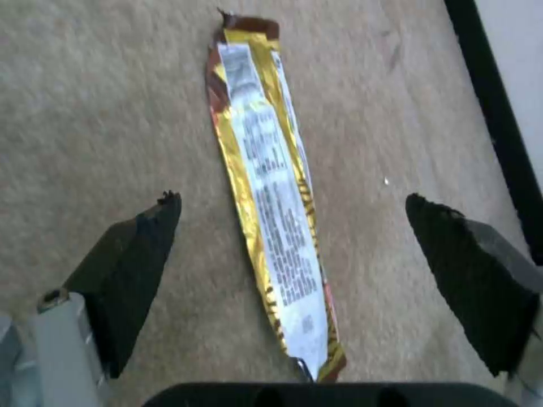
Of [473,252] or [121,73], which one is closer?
[473,252]

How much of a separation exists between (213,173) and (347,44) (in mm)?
212

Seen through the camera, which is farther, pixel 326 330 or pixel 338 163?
pixel 338 163

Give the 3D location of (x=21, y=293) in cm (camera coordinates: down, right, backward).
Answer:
(2.5, -9.6, -10.5)

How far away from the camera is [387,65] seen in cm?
35.2

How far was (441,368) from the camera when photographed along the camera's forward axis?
0.915ft

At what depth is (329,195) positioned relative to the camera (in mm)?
228

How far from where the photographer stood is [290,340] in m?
0.16

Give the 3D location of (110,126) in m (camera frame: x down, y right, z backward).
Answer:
(-0.029, -0.080, -0.136)

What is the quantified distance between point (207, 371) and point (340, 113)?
0.669ft

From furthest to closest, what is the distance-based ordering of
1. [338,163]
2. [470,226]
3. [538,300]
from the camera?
[338,163] > [470,226] > [538,300]

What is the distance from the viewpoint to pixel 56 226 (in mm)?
115

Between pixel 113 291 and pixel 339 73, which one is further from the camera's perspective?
pixel 339 73

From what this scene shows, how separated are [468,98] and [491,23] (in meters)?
0.14

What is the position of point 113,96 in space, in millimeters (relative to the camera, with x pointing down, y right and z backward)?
(-42, -81, -140)

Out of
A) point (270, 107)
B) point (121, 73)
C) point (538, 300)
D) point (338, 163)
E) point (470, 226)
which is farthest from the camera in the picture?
point (338, 163)

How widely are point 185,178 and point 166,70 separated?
0.167ft

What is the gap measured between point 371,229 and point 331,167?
0.06 metres

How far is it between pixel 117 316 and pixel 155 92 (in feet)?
0.35

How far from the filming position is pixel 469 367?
31.7 centimetres

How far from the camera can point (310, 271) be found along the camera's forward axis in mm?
169

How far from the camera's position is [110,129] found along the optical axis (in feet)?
0.45

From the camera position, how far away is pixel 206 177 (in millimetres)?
162
